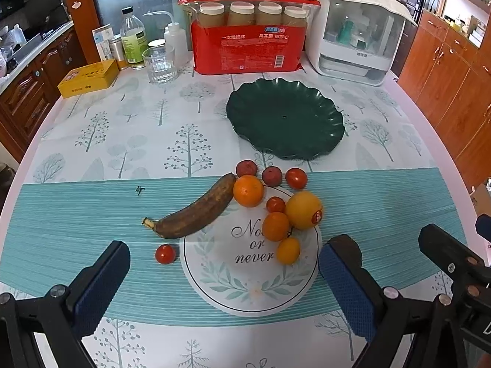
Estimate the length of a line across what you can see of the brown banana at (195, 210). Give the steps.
True size ≈ 12.4 cm
Endpoints: (155, 233), (232, 191)
Apparent size = sqrt((232 - 155)^2 + (233 - 191)^2) = 88 px
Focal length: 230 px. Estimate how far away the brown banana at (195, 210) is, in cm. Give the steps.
Distance = focal length * true size / apparent size = 230 * 12.4 / 88 = 32.4 cm
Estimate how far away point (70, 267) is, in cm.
27.9
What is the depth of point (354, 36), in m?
0.438
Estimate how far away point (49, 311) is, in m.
0.052
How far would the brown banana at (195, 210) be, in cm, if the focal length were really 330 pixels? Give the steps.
Distance = focal length * true size / apparent size = 330 * 12.4 / 88 = 46.5 cm
